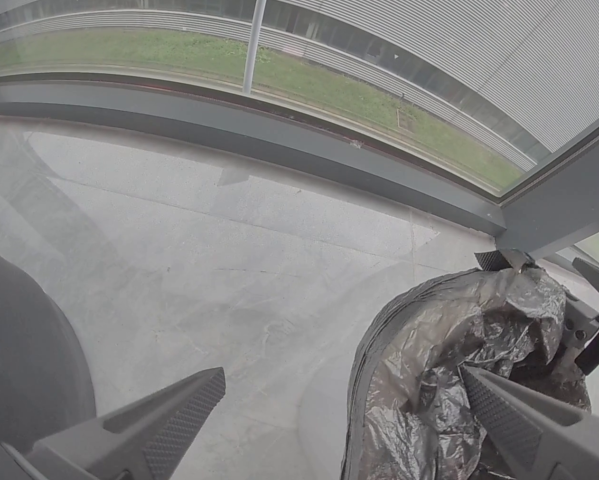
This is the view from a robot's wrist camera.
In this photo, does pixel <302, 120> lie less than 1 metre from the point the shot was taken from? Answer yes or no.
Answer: yes
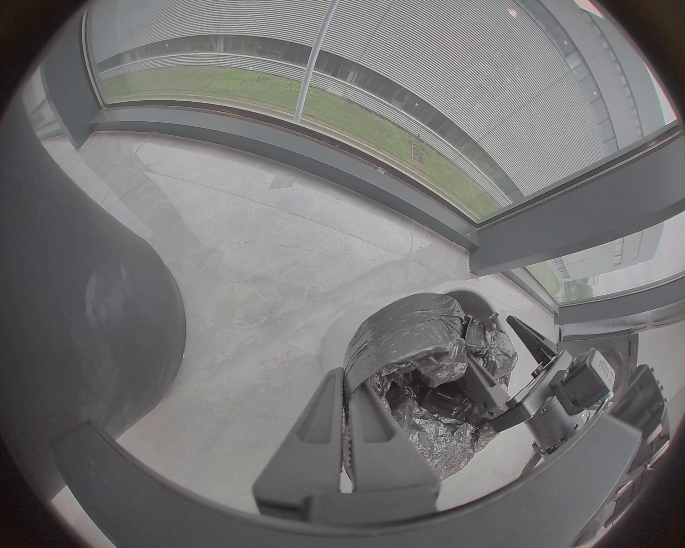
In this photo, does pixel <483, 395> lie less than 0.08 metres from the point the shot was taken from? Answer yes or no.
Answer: no
